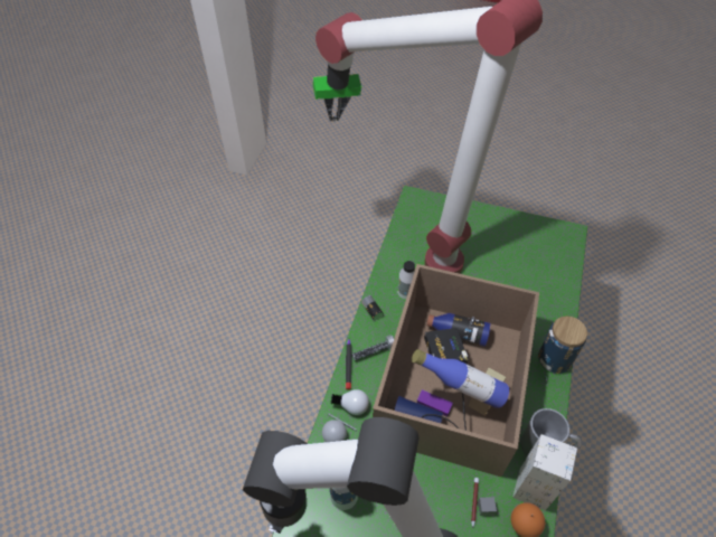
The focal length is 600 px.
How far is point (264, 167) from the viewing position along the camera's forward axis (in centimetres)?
284.6

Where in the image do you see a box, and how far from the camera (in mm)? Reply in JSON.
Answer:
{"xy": [445, 345], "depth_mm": 1392}

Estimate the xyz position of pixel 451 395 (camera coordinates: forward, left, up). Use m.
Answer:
(1.458, -0.226, -0.307)

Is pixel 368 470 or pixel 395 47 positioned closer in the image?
pixel 368 470

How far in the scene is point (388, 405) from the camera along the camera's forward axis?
1442mm

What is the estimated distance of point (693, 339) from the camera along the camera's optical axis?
227.5cm

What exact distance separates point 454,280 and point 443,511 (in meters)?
0.532

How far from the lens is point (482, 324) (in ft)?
4.949

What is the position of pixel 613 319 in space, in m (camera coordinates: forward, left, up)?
(2.330, -0.988, -0.197)

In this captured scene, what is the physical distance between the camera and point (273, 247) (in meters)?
2.546

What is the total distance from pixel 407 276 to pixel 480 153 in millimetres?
390

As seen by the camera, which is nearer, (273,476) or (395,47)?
(273,476)

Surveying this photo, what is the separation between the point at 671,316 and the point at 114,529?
2119mm

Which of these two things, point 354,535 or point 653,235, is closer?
point 354,535

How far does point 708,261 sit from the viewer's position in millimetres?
2506

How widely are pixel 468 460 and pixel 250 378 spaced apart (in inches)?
41.70

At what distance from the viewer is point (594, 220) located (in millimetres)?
2642

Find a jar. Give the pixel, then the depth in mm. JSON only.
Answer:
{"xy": [563, 345], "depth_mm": 1402}

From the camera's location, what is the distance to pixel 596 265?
2.490 metres

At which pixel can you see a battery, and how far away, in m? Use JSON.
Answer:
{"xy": [371, 308], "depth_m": 1.578}

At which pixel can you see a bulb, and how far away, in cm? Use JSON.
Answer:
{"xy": [352, 402], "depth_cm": 139.2}
